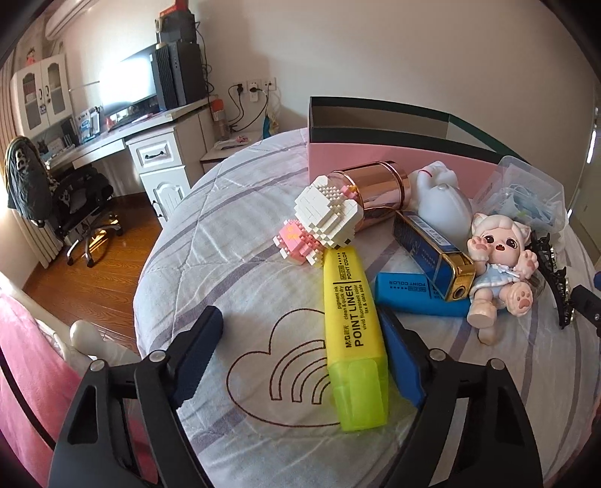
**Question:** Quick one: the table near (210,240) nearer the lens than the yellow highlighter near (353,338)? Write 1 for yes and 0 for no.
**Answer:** 0

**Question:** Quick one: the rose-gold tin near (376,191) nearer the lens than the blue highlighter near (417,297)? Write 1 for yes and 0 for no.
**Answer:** 0

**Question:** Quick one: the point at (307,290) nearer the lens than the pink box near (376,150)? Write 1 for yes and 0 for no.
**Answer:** 1

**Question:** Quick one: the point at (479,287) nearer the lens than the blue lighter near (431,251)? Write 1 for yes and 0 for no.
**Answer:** 1

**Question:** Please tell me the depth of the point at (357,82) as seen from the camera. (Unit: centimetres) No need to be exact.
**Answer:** 104 centimetres

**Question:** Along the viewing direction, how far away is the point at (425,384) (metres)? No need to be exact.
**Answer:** 0.06 metres

